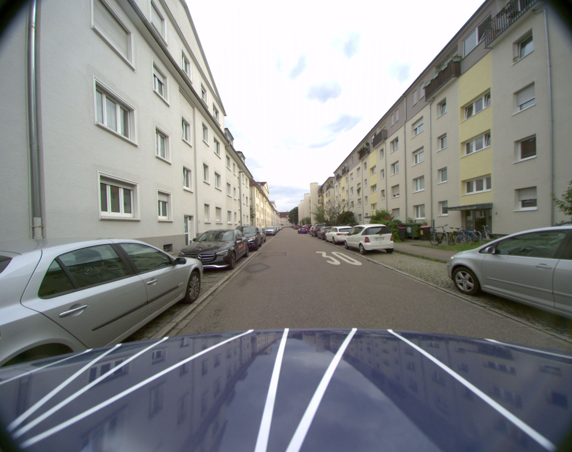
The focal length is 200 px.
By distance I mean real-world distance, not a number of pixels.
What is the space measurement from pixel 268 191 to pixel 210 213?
5537 centimetres

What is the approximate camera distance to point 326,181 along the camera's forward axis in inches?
2537

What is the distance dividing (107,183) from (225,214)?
12998 millimetres

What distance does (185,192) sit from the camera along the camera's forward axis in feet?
40.8

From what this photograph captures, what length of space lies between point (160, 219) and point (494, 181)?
19571mm

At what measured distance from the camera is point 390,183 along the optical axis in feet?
81.9

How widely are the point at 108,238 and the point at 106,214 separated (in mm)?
883

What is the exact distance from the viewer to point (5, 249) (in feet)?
14.9

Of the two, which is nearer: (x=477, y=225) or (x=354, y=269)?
(x=354, y=269)

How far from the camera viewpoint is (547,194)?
393 inches

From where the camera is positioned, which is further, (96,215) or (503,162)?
(503,162)

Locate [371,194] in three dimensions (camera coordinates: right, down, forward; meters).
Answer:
(12.87, -5.14, 30.70)

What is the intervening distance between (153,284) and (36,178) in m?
5.21

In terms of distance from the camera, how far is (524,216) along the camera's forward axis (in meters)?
11.0

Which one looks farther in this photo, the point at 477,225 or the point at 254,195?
the point at 254,195

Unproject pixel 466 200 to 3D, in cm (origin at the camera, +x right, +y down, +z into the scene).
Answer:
(1295, -199, 1452)

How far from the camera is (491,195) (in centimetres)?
1269

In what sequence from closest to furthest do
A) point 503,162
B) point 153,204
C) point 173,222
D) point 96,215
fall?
point 96,215 → point 153,204 → point 173,222 → point 503,162

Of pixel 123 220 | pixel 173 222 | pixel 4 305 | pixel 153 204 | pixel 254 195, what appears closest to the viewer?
pixel 4 305

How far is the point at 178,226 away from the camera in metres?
11.4

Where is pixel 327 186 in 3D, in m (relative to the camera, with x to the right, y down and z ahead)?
(13.03, -13.32, 64.85)

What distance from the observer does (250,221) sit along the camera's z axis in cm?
3473

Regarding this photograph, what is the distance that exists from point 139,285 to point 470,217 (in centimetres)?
1982
